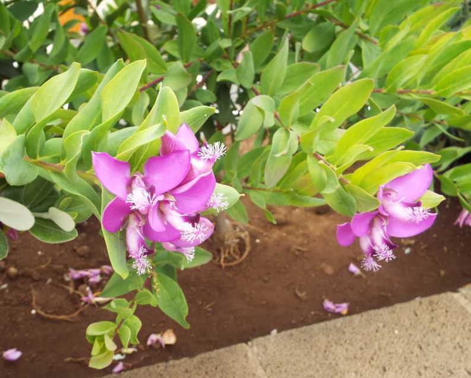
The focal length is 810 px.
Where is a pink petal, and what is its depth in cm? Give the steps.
Position in the image: (408, 226)
Opposite edges: (386, 230), (433, 222)
Span in pixels = sqrt((433 - 386)^2 + (230 - 222)^2) = 48 px
Real span: about 2.2 cm
Depth = focal length * real span / span in pixels = 810 * 2.2 / 48 = 37.1 cm
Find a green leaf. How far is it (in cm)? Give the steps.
Position in the image: (115, 243)
Opposite edges: (103, 189), (123, 279)
Span in pixels = sqrt((123 - 103)^2 + (279 - 189)^2) = 92 px
Real span: about 3.5 cm
Depth = focal length * real span / span in pixels = 810 * 3.5 / 92 = 30.8 cm
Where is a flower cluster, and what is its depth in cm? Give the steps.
Position in the image: (161, 196)
Opposite edges: (126, 241), (217, 143)
Span in pixels = sqrt((217 - 126)^2 + (241 - 143)^2) = 134 px
Real span: about 5.0 cm
Depth = focal length * real span / span in pixels = 810 * 5.0 / 134 = 30.2 cm
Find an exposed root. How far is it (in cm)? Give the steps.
Position in the image: (52, 315)
Opposite edges: (31, 304), (77, 319)
Span in pixels = sqrt((77 - 31)^2 + (319 - 304)^2) = 48 px
Real span: about 4.0 cm
Depth = focal length * real span / span in pixels = 810 * 4.0 / 48 = 67.5 cm
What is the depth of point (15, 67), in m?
0.565
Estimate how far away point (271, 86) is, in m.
0.464
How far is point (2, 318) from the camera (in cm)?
66.9
